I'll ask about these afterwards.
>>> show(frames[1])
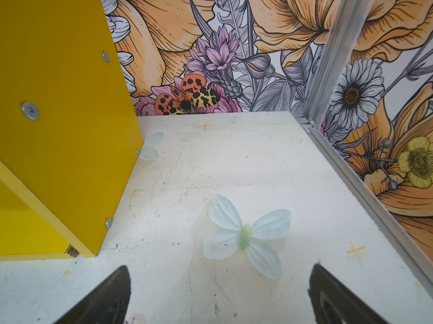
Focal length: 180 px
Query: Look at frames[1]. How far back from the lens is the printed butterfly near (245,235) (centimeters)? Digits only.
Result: 21.0
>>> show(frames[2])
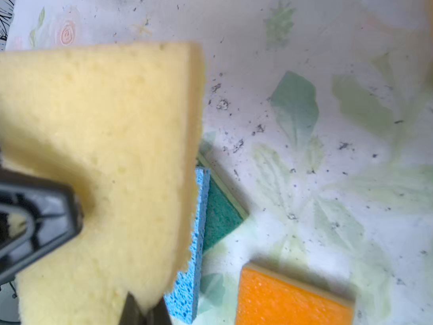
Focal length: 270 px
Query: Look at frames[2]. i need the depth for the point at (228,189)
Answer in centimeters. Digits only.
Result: 23.7
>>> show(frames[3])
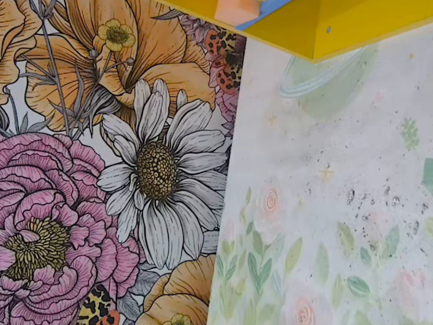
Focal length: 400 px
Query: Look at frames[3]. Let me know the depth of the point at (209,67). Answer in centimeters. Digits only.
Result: 85.5
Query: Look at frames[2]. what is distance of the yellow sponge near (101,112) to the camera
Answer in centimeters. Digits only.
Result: 7.2
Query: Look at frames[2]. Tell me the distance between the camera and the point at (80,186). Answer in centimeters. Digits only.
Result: 7.8
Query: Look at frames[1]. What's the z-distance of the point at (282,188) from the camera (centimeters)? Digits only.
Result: 26.3
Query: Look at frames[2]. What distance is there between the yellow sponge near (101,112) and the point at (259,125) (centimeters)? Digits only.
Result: 17.1
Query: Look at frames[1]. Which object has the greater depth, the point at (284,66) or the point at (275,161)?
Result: point at (284,66)
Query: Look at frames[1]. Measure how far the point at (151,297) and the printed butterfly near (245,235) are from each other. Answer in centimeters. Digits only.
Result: 11.1
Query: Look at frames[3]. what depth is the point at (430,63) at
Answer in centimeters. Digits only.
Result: 38.0
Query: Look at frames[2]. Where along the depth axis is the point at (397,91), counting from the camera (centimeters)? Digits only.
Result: 19.8
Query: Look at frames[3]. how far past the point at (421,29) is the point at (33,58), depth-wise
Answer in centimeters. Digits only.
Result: 33.4
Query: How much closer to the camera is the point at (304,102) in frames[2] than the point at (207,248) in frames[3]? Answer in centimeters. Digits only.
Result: 62.2
